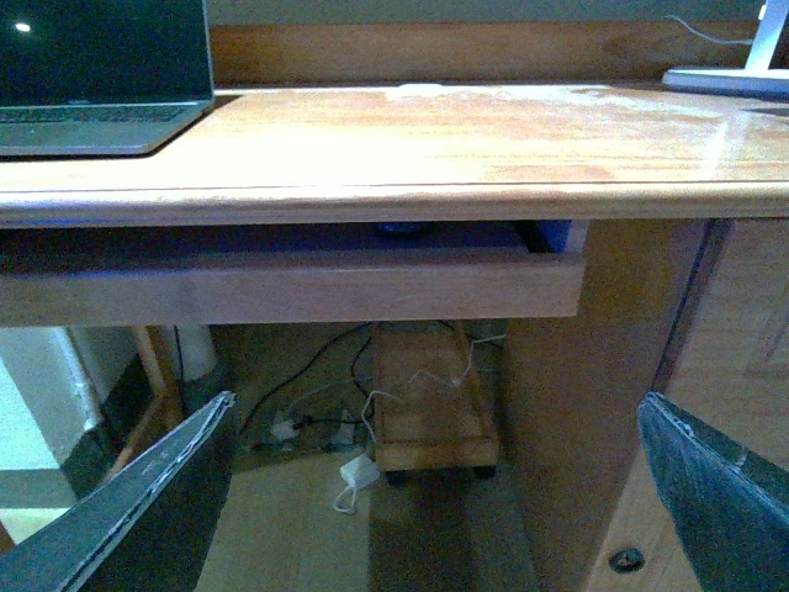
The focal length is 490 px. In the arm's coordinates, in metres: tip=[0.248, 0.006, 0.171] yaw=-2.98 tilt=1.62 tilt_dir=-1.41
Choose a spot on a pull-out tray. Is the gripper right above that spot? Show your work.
Pull-out tray: pixel (297, 286)
Where the gripper would land: (432, 546)
Gap right in the picture ≈ -0.083 m
Gap up in the picture ≈ 0.249 m
Picture right, in the arm's axes = (cos(yaw), sin(yaw)) = (cos(-2.98), sin(-2.98)) = (-0.987, -0.161)
Picture up, in the arm's axes = (-sin(yaw), cos(yaw)) = (0.161, -0.987)
Move = gap right * picture right + gap up * picture up = -0.083 * (-0.987, -0.161) + 0.249 * (0.161, -0.987) = (0.122, -0.232) m
Target = tip + move = (0.248, 0.006) + (0.122, -0.232) = (0.370, -0.226) m
Length of the move = sqrt(0.122^2 + (-0.232)^2) = 0.262 m
Lined up (within 0.02 m)? 0.262 >= 0.02, so no
